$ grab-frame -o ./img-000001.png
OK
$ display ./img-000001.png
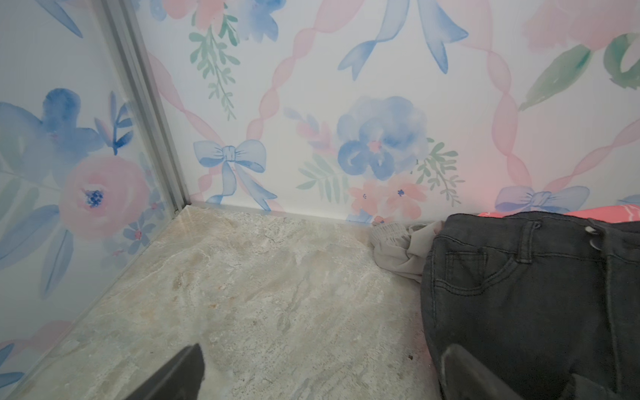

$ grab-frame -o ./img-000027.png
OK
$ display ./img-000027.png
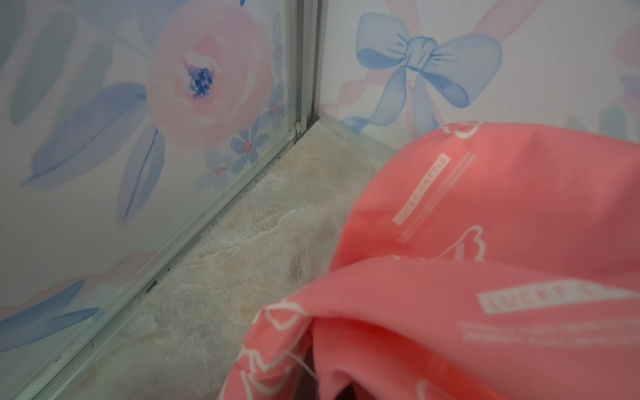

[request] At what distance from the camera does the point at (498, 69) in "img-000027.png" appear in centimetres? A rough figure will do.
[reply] 23cm
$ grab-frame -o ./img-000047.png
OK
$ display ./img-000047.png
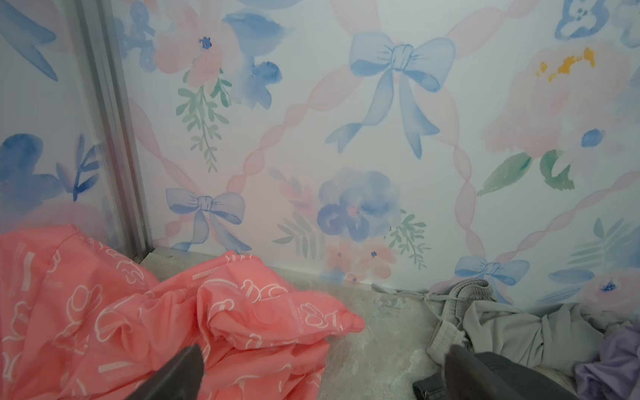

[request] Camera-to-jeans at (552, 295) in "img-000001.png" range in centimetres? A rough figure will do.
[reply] 22cm
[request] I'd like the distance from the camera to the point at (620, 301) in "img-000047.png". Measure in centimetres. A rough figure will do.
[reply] 51cm
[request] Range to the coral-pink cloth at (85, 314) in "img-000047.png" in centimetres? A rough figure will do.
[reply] 28cm
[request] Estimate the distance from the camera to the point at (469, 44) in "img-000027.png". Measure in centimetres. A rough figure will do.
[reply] 23cm
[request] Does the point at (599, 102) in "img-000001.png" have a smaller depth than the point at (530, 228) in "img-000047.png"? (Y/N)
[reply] Y
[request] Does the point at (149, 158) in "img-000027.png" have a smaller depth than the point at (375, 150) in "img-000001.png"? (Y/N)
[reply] Y
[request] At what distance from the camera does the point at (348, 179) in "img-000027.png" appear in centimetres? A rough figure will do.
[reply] 29cm
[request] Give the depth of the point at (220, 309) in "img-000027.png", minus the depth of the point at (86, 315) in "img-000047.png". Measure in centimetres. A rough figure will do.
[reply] -8cm
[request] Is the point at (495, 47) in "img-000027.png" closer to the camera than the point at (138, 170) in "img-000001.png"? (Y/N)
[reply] Y
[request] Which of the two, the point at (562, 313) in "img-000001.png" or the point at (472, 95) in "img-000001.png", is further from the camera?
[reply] the point at (472, 95) in "img-000001.png"
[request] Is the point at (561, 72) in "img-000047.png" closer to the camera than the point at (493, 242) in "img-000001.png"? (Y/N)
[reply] N
